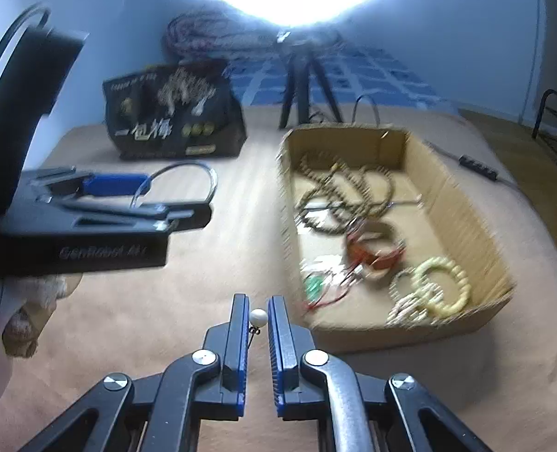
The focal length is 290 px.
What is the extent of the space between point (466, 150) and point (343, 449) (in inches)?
21.21

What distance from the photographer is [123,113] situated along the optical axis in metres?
0.404

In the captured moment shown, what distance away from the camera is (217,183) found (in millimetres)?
375

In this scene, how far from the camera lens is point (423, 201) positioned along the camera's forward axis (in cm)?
31.2

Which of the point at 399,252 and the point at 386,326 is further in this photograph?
the point at 399,252

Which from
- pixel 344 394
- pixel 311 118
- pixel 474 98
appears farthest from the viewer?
pixel 474 98

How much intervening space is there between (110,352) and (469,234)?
34.8 cm

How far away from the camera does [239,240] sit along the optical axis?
0.974 ft

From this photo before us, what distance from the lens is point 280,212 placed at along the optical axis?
12.81 inches

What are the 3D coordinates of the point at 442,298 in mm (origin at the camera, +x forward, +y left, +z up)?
(219, -149, -64)

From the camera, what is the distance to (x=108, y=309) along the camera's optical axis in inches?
9.28

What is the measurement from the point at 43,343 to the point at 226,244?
0.234 meters

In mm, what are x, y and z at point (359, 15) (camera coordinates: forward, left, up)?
(1215, -478, 1159)

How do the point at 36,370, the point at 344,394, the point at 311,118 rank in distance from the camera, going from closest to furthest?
the point at 344,394 → the point at 36,370 → the point at 311,118

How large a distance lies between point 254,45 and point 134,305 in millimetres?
1106

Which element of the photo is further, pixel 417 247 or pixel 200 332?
pixel 417 247

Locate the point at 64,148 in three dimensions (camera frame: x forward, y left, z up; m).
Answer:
(0.533, 0.518, 0.195)

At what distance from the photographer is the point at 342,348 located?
0.186 metres

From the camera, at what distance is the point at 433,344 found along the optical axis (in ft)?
0.653

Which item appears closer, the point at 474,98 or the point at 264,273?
the point at 264,273

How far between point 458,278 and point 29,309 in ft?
1.056

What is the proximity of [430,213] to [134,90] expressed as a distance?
466mm

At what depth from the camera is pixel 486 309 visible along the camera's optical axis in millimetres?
155
